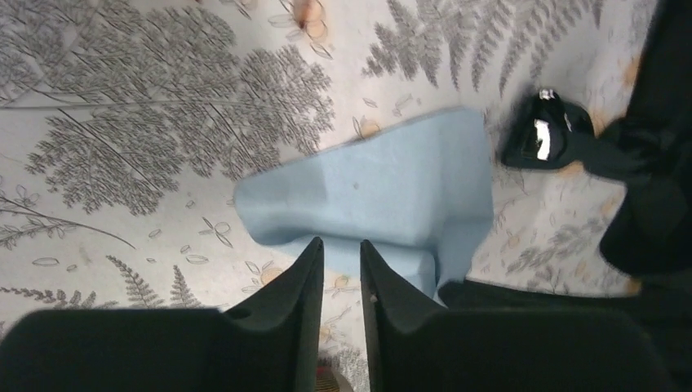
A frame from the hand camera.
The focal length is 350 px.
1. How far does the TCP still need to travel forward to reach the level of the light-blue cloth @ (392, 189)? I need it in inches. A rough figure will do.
2 inches
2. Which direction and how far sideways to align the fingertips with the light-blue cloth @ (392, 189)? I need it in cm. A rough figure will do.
3 centimeters right
